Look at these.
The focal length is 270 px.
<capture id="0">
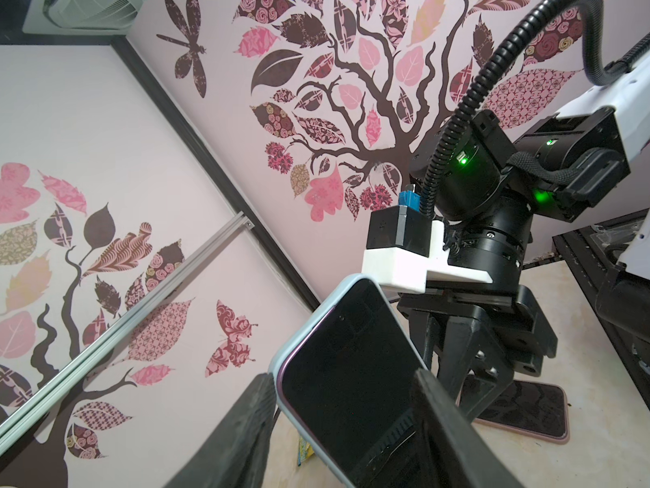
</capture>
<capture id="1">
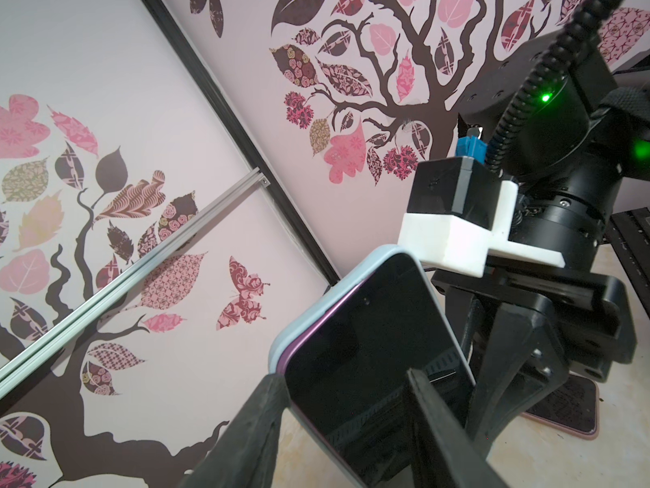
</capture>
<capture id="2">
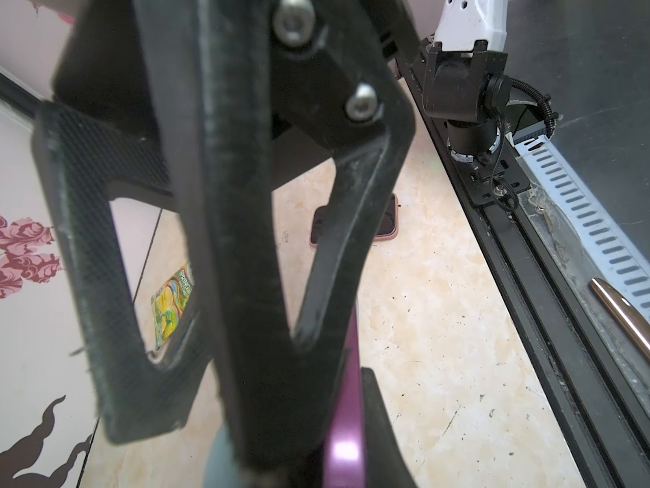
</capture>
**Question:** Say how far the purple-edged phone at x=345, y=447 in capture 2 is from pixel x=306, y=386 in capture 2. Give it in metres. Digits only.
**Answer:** 0.016

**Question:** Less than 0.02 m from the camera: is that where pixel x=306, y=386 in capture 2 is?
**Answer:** nope

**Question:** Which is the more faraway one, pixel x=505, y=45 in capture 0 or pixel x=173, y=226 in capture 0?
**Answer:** pixel x=173, y=226 in capture 0

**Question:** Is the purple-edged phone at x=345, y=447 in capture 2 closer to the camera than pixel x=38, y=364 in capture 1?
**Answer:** yep

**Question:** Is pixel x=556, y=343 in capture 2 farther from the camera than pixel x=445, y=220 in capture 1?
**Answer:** yep

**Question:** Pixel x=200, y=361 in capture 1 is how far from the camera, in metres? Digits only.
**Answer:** 0.647

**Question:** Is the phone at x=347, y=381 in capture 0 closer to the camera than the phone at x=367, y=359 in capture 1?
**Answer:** nope

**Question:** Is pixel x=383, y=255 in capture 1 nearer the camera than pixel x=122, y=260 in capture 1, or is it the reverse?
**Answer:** pixel x=383, y=255 in capture 1

